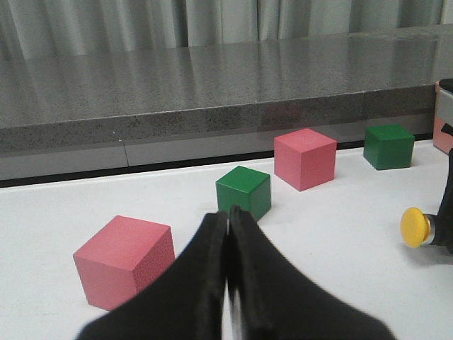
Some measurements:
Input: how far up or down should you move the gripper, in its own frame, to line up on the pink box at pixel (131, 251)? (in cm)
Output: Down 10.9 centimetres
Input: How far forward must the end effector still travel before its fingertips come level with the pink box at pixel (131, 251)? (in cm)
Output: Approx. 15.5 centimetres
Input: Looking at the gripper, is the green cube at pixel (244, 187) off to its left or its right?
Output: Right
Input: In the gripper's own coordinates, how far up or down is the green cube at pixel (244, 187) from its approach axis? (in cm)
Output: Down 10.1 centimetres
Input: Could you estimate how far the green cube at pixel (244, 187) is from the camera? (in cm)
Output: Approx. 39.8 centimetres
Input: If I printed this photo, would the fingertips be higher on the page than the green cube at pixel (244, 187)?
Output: No
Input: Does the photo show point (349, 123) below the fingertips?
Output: No
